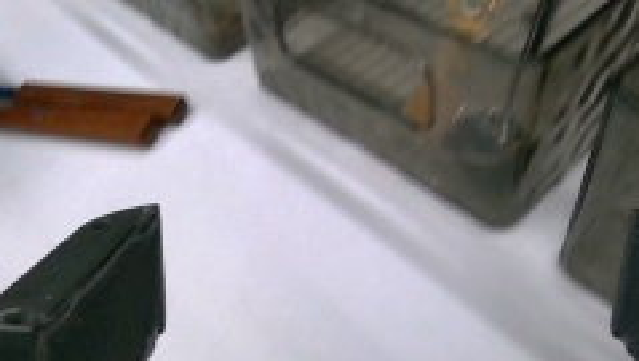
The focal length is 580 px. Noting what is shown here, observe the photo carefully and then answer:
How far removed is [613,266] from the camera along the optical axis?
17.4 centimetres

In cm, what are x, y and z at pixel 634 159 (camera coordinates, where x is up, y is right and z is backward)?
(0.5, 8.1, -14.7)

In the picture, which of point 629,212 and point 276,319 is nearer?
point 629,212

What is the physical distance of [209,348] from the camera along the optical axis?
196 mm

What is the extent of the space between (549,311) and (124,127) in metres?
0.198

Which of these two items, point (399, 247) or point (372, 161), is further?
point (372, 161)

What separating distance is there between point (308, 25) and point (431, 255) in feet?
0.328

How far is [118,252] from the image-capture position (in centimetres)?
7.7

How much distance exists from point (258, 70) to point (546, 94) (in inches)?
5.87

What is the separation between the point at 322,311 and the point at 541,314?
73mm

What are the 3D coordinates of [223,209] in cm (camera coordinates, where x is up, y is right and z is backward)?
(-1.2, -3.9, -24.0)

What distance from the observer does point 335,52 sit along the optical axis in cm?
22.6

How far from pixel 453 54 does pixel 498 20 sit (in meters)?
0.147

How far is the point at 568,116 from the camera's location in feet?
0.643

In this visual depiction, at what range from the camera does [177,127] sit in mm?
282

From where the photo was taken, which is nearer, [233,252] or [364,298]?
[364,298]

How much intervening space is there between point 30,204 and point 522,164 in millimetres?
207

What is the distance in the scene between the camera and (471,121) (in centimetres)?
18.9

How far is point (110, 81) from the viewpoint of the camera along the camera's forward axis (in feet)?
1.043

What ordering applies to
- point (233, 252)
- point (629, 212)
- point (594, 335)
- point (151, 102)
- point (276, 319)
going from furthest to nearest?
point (151, 102), point (233, 252), point (276, 319), point (594, 335), point (629, 212)

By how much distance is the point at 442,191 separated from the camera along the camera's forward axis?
0.222 metres

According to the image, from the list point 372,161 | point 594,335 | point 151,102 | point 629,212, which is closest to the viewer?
point 629,212

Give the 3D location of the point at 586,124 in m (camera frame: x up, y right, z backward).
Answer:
(0.021, 0.099, -0.213)
